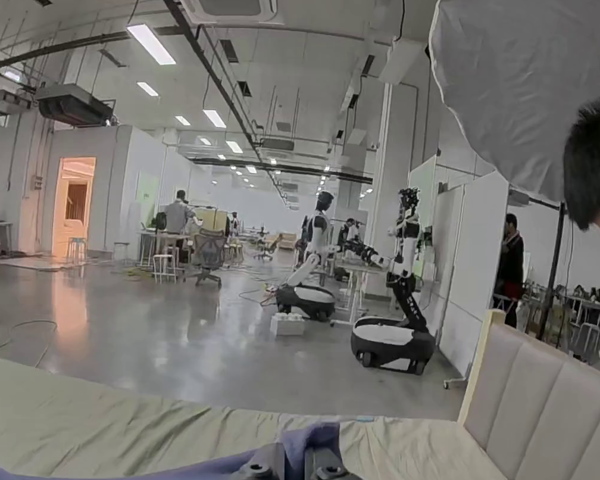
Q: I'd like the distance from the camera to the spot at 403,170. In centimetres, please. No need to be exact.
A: approximately 593 cm
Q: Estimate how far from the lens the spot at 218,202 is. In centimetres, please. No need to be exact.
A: approximately 732 cm
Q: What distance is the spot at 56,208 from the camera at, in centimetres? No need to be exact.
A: approximately 627 cm
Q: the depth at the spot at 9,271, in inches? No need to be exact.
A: approximately 177 in
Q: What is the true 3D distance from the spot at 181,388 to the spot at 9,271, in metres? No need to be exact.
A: approximately 5.06 m
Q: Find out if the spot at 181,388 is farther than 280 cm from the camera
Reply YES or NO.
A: NO
